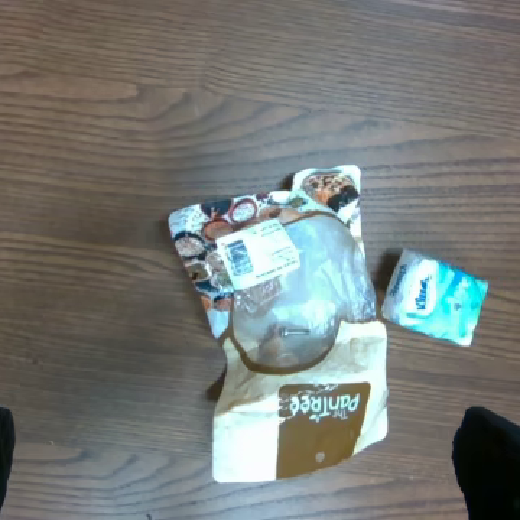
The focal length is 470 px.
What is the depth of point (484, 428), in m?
0.09
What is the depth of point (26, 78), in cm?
35.1
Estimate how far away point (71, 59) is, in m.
0.35
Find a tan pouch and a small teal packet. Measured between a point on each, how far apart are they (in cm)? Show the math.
Tan pouch: at (308, 412), depth ≈ 32.5 cm
Small teal packet: at (434, 295), depth ≈ 33.3 cm
Difference in the image plane ≈ 12.1 cm
Depth difference = 33.3 - 32.5 = 0.8 cm
Distance = sqrt(difference in the image plane^2 + depth difference^2) = sqrt(12.1^2 + 0.8^2) = 12.1 cm
